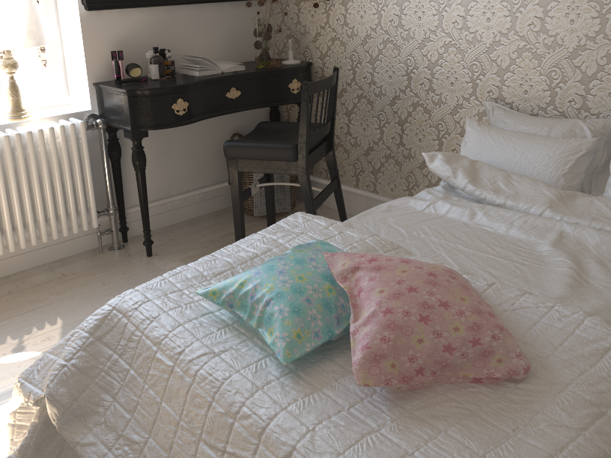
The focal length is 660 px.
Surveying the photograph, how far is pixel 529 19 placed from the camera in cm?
252

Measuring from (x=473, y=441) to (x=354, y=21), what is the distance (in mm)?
2498

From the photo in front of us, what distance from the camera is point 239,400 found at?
4.39 ft

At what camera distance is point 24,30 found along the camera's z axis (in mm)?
2817

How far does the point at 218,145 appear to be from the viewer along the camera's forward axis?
372 cm

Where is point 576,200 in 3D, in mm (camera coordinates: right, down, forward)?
(868, -89, 2097)

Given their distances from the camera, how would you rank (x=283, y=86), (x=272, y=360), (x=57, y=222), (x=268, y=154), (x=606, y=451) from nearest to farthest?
(x=606, y=451)
(x=272, y=360)
(x=268, y=154)
(x=57, y=222)
(x=283, y=86)

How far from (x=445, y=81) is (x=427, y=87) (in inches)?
4.2

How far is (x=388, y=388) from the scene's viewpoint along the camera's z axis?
1293 mm

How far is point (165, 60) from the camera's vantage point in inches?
126

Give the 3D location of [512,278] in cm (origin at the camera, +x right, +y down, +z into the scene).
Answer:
(55, 13, 176)

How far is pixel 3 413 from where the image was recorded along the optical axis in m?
2.17

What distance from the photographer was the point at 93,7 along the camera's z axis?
3.02 metres

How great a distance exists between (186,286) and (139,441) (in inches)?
15.4

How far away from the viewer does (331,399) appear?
1295mm

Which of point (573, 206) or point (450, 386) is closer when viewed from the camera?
point (450, 386)

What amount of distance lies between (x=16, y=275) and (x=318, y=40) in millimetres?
1882

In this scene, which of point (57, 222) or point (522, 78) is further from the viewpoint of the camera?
point (57, 222)

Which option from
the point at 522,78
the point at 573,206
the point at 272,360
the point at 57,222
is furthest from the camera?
the point at 57,222

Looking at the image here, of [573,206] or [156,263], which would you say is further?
[156,263]

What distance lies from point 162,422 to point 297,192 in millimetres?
2550

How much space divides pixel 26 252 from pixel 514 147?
2.24 meters

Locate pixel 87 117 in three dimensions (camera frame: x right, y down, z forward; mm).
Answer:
(-1050, -540, 3175)
